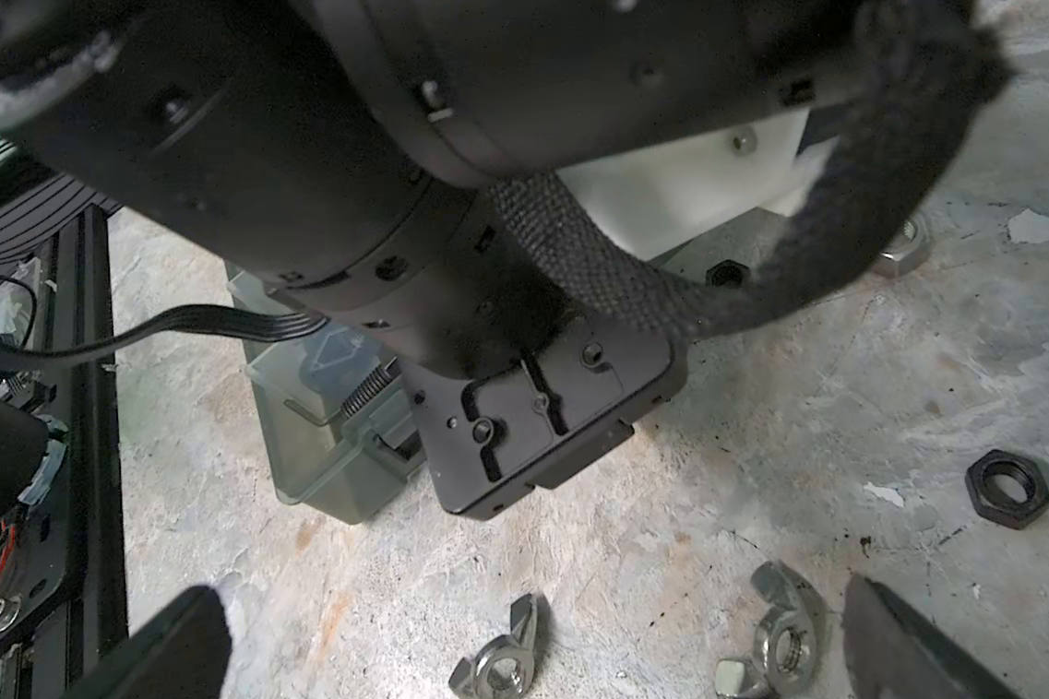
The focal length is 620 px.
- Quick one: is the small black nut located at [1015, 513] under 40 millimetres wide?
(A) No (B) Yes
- B
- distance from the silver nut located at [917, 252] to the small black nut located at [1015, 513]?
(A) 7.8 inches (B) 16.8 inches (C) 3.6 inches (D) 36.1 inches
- C
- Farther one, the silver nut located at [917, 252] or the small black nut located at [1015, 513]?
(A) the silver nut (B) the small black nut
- A
